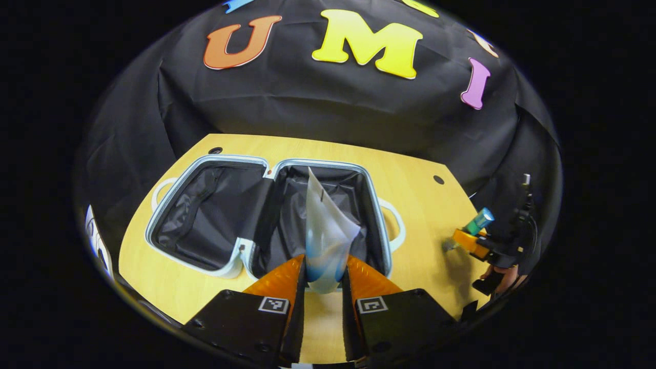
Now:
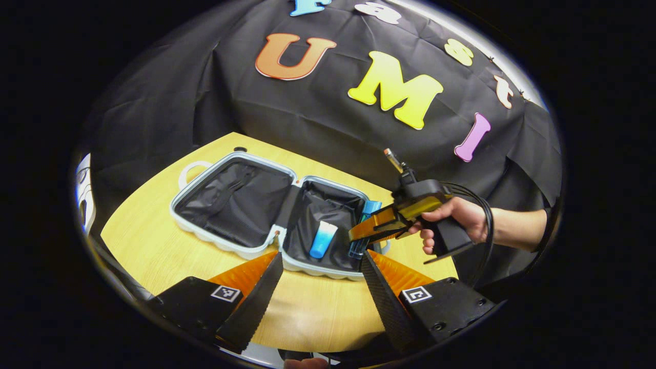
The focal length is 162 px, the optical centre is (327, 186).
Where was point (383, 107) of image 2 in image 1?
[360, 62]
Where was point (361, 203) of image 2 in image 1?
[361, 179]
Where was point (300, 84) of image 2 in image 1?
[257, 65]
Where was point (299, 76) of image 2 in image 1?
[253, 57]
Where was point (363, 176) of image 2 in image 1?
[363, 143]
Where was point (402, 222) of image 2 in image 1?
moved
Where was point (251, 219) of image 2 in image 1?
[220, 232]
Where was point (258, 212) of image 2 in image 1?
[226, 223]
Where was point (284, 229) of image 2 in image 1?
[250, 242]
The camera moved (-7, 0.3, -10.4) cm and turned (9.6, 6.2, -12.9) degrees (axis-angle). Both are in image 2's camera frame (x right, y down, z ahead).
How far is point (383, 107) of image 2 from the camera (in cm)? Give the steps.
In image 1: (360, 62)
Lens distortion: too large to triangulate
Estimated depth ≈ 53.0 cm
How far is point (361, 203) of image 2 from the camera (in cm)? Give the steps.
In image 1: (361, 179)
Lens distortion: small
Corrected for the turn = (361, 179) rotated by (-9.6, -6.2, 12.9) degrees = (341, 212)
Shift in x = 341 − 361 = -20 px
Pixels from centre = 341 − 327 = 14 px
Depth = (focal length × move right − pixels from centre × move ahead) / shift = (162 × (-7) − 14 × (-10.4)) / (-20) = (-1134 − (-145.6)) / (-20) = -988.4 / (-20) = 49.4 cm
